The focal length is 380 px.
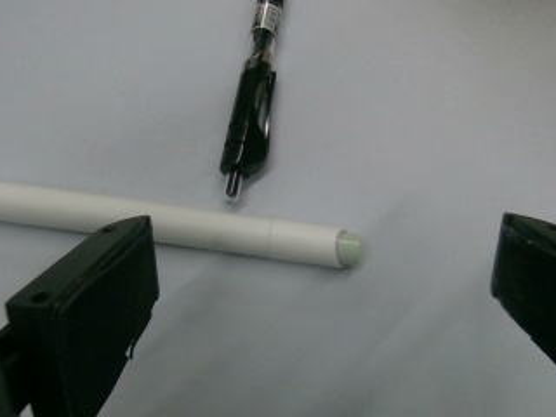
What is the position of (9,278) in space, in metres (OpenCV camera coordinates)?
(-0.087, 0.023, 0.124)

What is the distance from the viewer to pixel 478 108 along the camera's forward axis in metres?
0.153

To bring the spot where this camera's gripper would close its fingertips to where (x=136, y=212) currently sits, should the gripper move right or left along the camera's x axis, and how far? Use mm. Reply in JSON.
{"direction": "left", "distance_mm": 58}

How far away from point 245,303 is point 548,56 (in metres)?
0.170

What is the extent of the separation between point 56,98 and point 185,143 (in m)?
0.059

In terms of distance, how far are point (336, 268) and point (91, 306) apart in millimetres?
79

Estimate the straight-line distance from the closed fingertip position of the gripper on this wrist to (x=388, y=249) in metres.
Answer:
0.030

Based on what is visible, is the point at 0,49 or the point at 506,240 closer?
the point at 506,240

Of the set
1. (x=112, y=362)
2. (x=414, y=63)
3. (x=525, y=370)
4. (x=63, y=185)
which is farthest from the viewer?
(x=414, y=63)

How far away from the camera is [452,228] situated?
0.429 ft

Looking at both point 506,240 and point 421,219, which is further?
point 421,219

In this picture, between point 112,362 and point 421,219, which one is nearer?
point 112,362

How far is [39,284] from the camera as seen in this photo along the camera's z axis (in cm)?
6.2

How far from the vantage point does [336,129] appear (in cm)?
14.8

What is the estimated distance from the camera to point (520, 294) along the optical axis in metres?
0.079

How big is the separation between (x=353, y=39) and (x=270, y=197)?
8.8cm

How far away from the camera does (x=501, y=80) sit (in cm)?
15.9

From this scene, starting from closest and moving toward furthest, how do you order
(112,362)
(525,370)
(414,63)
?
(112,362) < (525,370) < (414,63)

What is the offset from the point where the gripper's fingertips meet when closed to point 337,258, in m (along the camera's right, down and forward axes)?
(0.007, 0.008, 0.004)

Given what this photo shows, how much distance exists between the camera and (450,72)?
0.161 metres

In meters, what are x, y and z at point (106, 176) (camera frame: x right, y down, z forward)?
(-0.063, -0.012, 0.139)

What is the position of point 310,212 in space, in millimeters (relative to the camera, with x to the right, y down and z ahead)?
(11, 2, 133)

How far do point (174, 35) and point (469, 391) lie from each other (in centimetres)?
17.7

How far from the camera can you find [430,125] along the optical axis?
0.488ft

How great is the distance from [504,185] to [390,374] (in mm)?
82

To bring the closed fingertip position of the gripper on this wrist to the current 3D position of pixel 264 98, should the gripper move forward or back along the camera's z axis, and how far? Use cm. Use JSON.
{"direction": "forward", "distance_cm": 3.0}

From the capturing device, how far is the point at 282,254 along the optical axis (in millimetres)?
119
